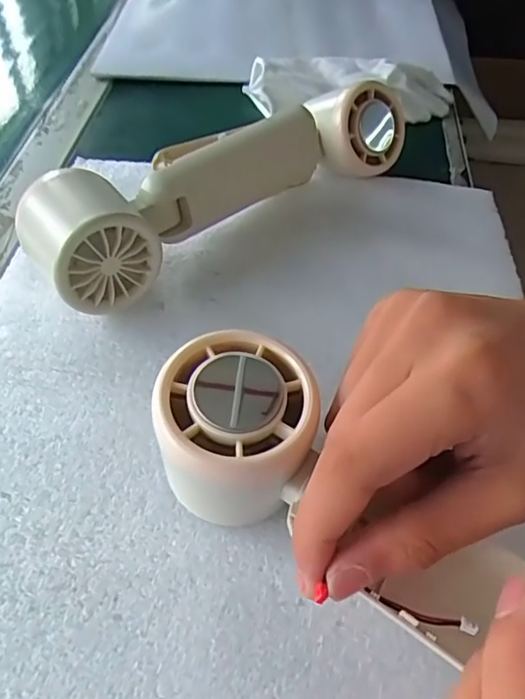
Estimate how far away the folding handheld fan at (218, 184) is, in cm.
31.3
